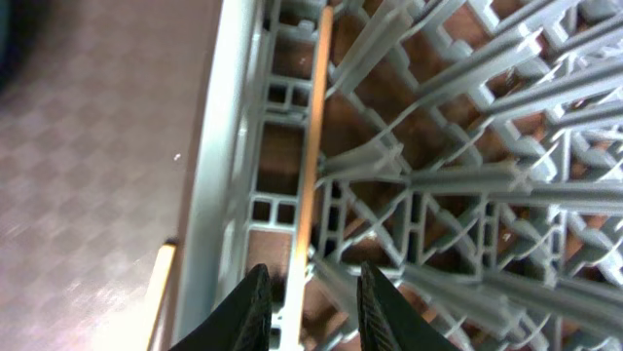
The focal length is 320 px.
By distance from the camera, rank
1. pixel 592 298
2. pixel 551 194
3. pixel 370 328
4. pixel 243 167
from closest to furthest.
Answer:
pixel 370 328 → pixel 243 167 → pixel 551 194 → pixel 592 298

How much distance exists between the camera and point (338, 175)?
0.179m

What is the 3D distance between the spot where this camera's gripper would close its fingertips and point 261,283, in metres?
0.018

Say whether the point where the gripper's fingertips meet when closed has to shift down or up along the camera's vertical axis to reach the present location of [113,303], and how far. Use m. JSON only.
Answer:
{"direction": "down", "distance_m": 0.036}

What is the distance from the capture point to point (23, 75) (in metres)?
0.172

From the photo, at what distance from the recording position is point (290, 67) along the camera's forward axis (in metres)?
0.191

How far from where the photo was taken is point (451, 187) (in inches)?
6.12

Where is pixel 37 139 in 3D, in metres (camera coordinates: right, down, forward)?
(-0.148, -0.019, 0.171)

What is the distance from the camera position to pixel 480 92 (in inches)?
8.00

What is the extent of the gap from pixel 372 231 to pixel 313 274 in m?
0.041

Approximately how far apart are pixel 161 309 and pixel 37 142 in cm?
11.3

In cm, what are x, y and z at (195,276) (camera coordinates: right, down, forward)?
(-3.1, 2.8, 8.6)

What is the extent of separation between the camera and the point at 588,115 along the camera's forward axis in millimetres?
194

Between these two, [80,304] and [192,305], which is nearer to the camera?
[192,305]

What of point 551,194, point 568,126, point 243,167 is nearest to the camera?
point 243,167

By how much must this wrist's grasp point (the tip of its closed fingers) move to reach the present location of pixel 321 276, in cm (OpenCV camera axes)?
(0.7, 2.0, 7.5)

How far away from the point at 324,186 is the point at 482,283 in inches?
4.49

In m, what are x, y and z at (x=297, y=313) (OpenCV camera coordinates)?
(-0.006, 0.074, 0.167)

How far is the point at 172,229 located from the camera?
0.587ft

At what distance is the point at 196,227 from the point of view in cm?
8.7

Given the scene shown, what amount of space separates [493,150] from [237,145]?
0.609 feet

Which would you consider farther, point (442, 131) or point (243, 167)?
point (442, 131)

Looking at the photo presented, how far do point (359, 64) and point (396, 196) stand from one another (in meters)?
0.080

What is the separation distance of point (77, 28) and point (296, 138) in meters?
0.139

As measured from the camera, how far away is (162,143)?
18.1cm

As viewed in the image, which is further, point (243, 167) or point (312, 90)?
point (312, 90)

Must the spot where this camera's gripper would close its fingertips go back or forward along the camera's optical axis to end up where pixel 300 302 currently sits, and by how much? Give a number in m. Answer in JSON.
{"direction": "forward", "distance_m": 0.073}
